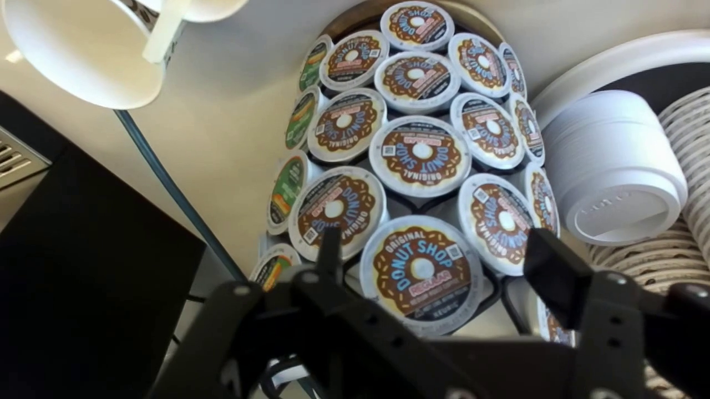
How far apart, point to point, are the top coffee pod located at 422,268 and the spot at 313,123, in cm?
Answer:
12.1
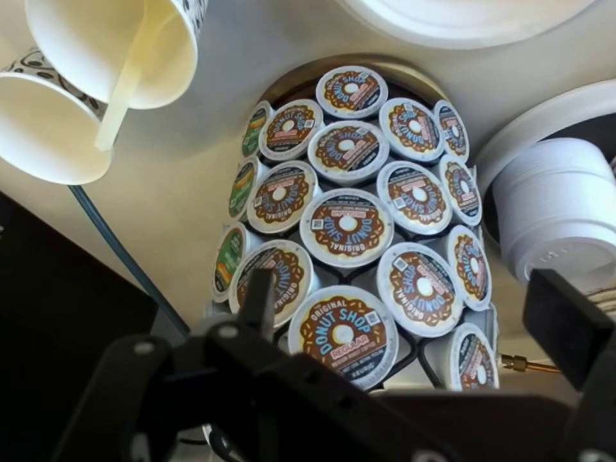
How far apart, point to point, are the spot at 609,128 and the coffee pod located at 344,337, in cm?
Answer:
30.4
